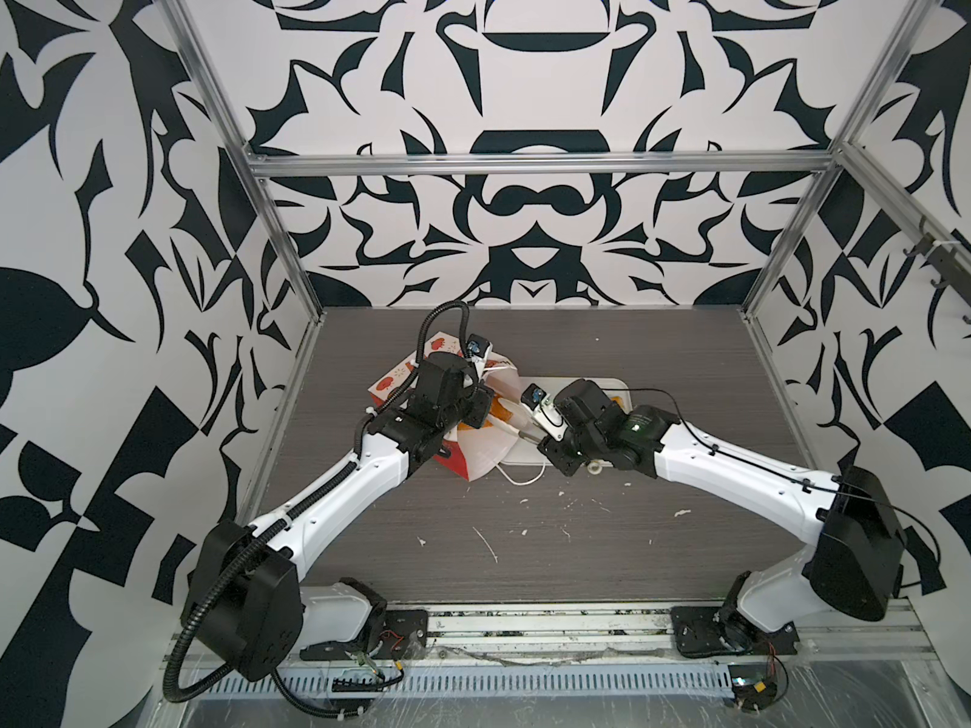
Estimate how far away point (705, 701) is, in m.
0.697
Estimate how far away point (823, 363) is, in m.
0.992
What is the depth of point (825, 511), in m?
0.440
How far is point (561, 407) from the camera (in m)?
0.642
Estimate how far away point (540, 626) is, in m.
0.764
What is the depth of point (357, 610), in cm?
62.5
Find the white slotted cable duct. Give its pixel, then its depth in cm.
(524, 679), 71.5 cm
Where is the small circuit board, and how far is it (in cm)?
(754, 687), 70.9 cm
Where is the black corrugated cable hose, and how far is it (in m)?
(172, 667), 0.355 m
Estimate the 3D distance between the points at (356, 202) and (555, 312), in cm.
58.3
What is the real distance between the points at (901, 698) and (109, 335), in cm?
128.9
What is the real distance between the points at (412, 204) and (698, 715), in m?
1.079
